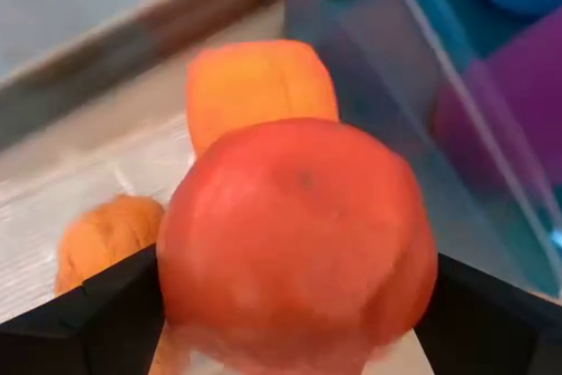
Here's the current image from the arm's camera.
what's the in-plane offset to the round red-orange fruit near (297, 246) from the tool tip's line
[m] Roughly is fine.
Slide 0.00 meters right and 0.02 meters up.

